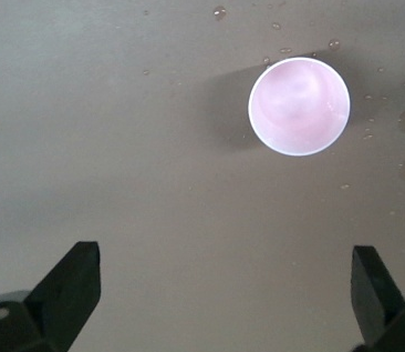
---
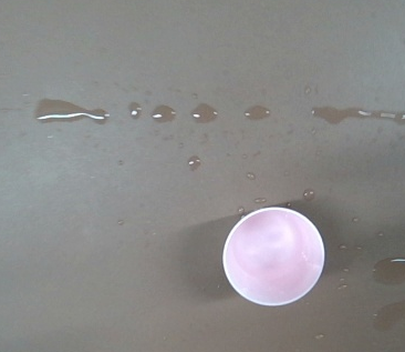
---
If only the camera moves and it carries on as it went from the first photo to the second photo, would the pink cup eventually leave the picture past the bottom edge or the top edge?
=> the bottom edge
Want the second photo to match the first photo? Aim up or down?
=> down
